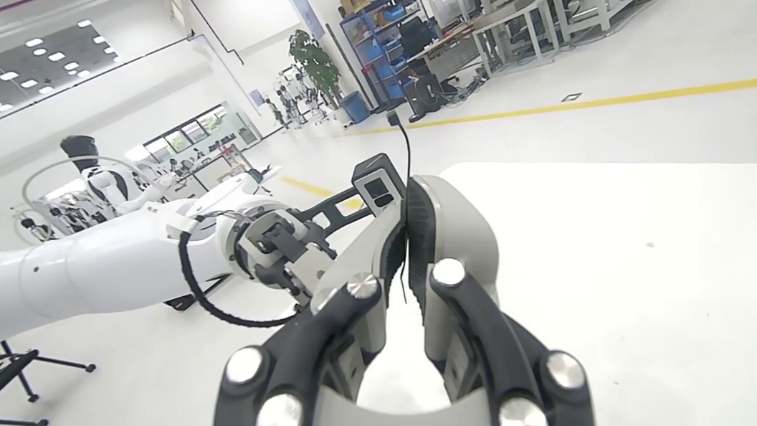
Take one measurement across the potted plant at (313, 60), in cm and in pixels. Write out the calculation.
Physical size ≈ 120.4 cm
Endpoints: (293, 33), (339, 95)
Size in pixels = √((339 − 293)² + (95 − 33)²) = 77 px
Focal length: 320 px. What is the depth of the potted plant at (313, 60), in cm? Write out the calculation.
Depth = focal length × physical size ÷ size in pixels = 320 × 120.4 ÷ 77 = 500.4 cm
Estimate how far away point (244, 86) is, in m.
6.29
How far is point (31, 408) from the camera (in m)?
2.50
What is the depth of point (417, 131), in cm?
374.1
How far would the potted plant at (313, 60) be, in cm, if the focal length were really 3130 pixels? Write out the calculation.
Depth = focal length × physical size ÷ size in pixels = 3130 × 120.4 ÷ 77 = 4894.2 cm
